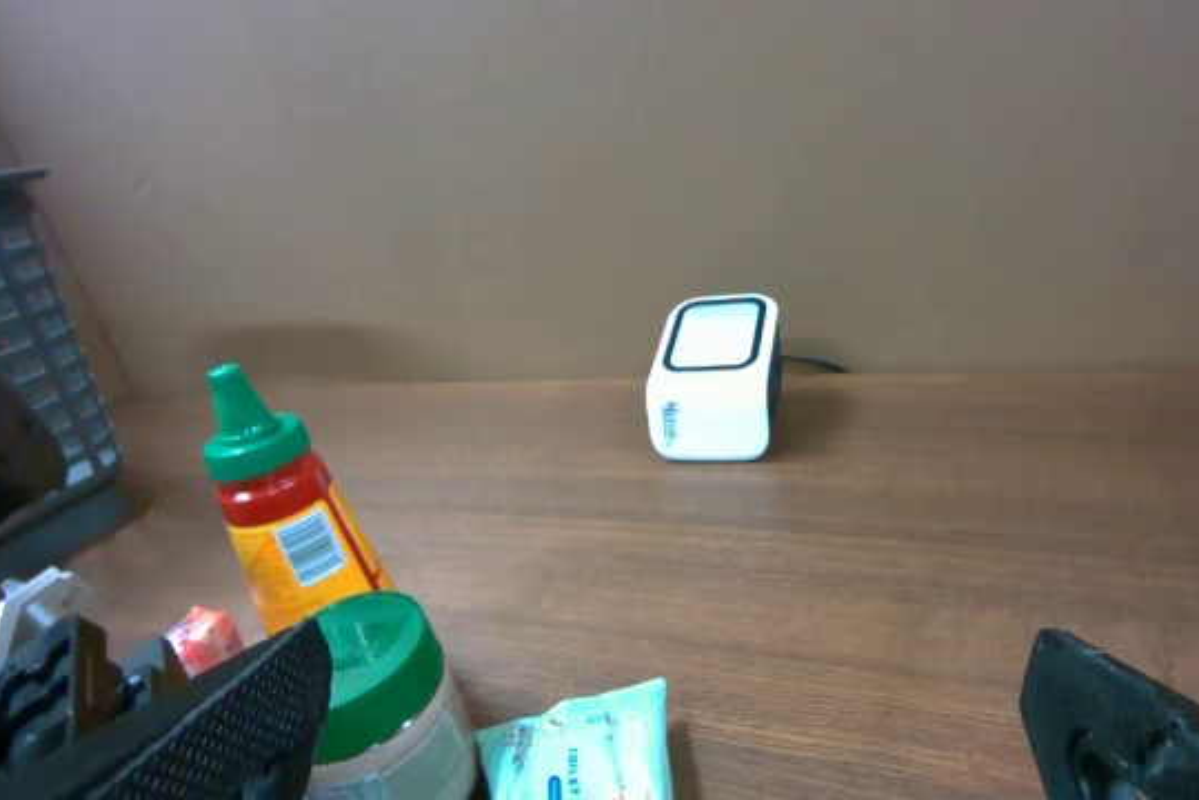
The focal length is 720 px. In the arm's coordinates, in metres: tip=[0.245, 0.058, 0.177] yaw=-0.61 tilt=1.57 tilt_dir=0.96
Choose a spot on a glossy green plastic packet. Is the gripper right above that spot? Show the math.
Glossy green plastic packet: at (587, 752)
Spot straight below the gripper: below the image
Gap right in the image ~ -0.059 m
Gap up in the image ~ 0.118 m
Image right, in the arm's axes = (cos(yaw), sin(yaw)) = (cos(-0.61), sin(-0.61)) = (0.820, -0.573)
Image up, in the arm's axes = (-sin(yaw), cos(yaw)) = (0.573, 0.820)
Move = gap right * image right + gap up * image up = -0.059 * (0.820, -0.573) + 0.118 * (0.573, 0.820) = (0.019, 0.131) m
Goal = tip + move = (0.245, 0.058) + (0.019, 0.131) = (0.264, 0.189) m
Distance to move = sqrt(0.019**2 + 0.131**2) = 0.132 m
Lined up (within 0.02 m)? 0.132 >= 0.02, so no
